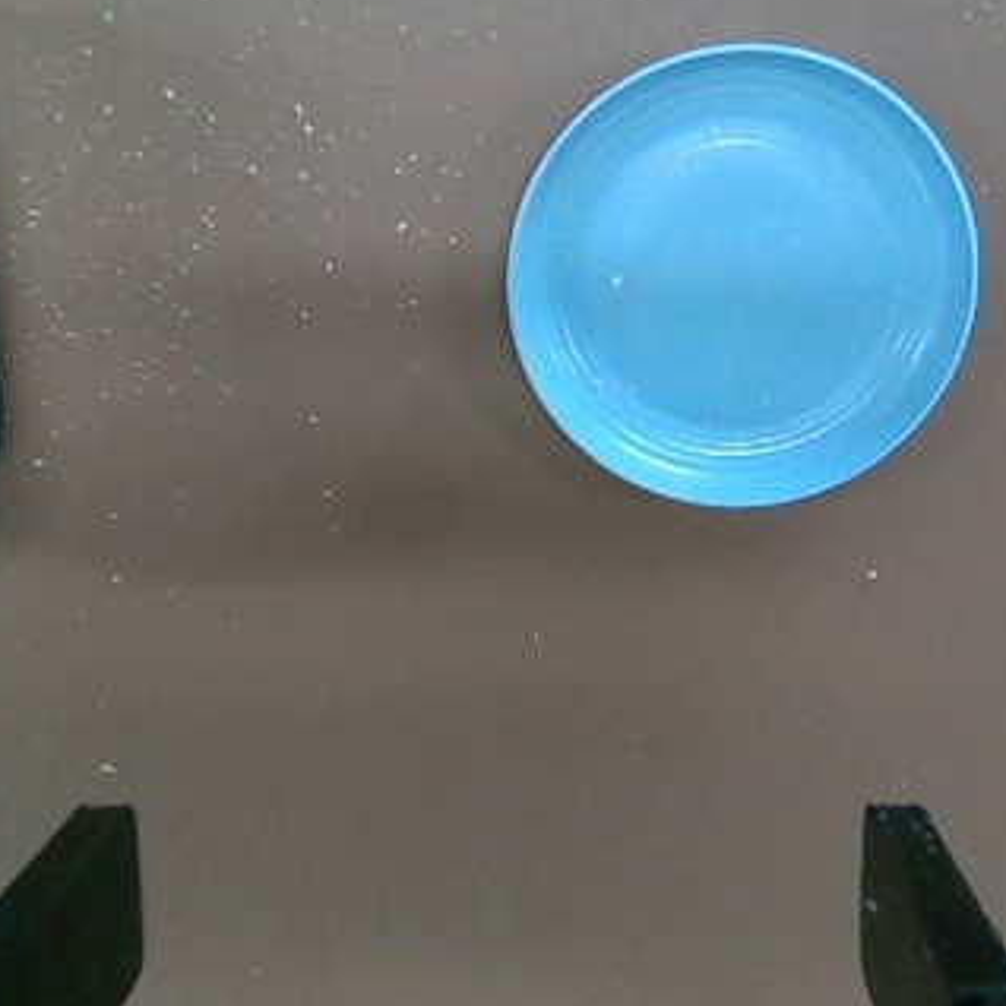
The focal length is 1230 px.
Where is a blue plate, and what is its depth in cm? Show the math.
Position in the image: (745, 251)
Edge pixels: (507, 275), (975, 275)
Size in the image = 975 − 507 = 468 px
Physical size ≈ 19.7 cm
Depth = focal length × physical size ÷ size in the image = 1230 × 19.7 ÷ 468 = 51.8 cm
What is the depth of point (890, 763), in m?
0.603
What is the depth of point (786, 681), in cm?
59.0
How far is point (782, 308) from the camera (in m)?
0.533
